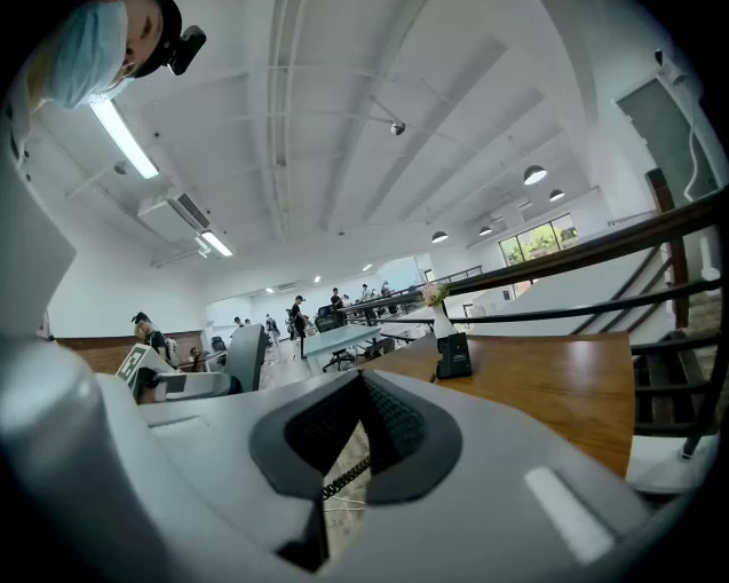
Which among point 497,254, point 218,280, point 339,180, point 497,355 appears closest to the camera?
point 497,355

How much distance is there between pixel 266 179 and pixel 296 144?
83.8 centimetres

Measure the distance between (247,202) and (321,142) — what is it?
2057mm

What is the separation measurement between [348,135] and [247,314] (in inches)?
231.12

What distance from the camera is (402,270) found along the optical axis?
5.975 metres

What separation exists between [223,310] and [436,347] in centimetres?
657.6

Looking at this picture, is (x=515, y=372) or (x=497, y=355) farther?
(x=497, y=355)

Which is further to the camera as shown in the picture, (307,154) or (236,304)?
(236,304)

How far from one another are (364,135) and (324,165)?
39.20 inches

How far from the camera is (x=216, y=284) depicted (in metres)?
4.507

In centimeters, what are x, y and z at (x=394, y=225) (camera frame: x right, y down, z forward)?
(104.6, -232.6, 578.7)

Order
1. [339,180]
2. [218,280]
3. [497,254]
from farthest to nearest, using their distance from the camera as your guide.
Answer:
[497,254], [218,280], [339,180]

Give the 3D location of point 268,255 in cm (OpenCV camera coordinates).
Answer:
(-304.7, -112.1, 500.4)

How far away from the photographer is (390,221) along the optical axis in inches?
222.91

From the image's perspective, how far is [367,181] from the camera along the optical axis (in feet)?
12.556

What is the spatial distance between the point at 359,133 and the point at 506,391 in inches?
140.55

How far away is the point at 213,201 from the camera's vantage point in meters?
2.595

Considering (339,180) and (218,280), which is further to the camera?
(218,280)

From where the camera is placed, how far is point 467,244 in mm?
5884

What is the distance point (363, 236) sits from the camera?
563.7 centimetres

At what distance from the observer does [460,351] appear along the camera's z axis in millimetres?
618

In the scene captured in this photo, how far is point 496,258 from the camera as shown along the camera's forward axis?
5414 millimetres

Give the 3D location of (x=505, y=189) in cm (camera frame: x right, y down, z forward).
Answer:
(451.1, -323.1, 415.1)
